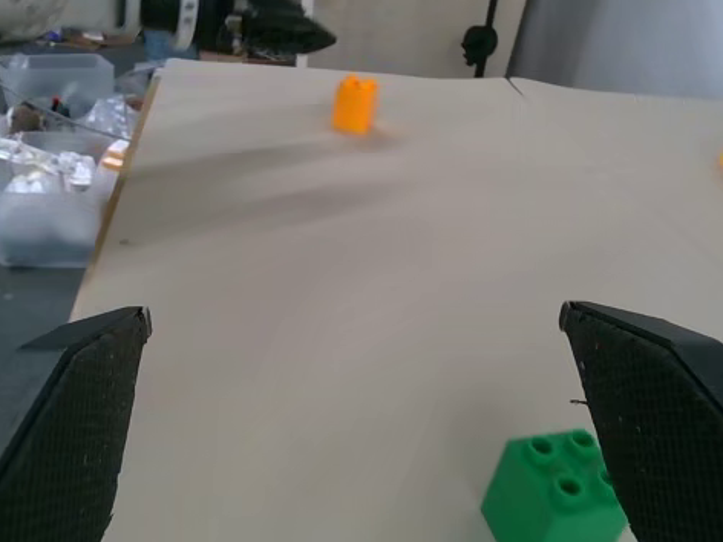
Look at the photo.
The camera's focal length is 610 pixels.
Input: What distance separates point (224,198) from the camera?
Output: 40.6 centimetres
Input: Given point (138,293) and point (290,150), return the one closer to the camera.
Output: point (138,293)
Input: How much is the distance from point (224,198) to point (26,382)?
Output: 34.8 centimetres
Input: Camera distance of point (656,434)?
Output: 7.9 centimetres
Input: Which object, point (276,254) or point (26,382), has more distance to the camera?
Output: point (276,254)
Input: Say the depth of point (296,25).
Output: 43.2 centimetres
